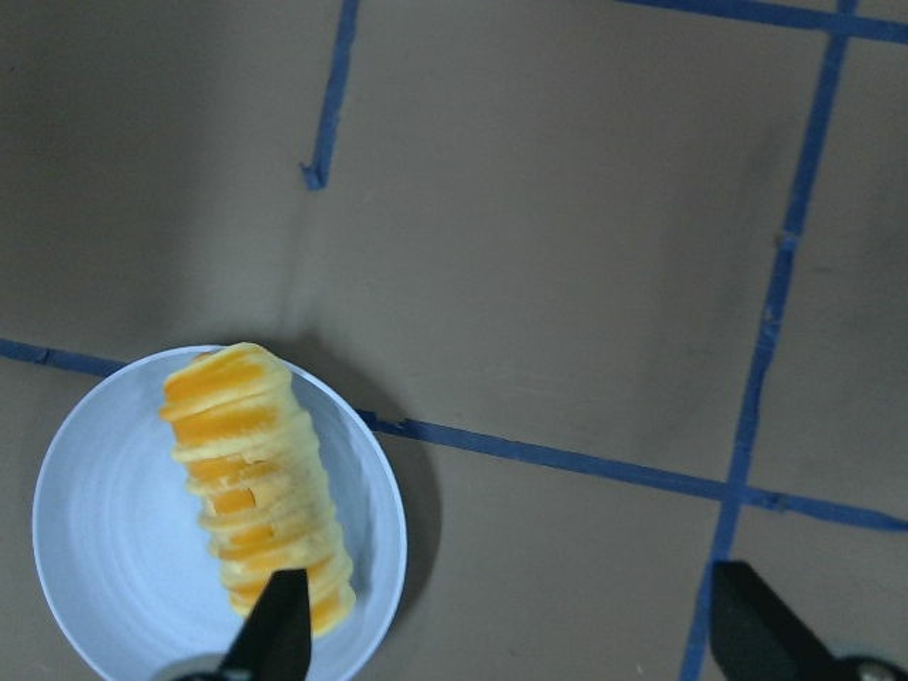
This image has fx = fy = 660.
Along the gripper's pointing direction, how far is the fingertip plane from the plate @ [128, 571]?
0.197 meters

How far should the hand move laterally to line up with the plate?
0.195 meters left

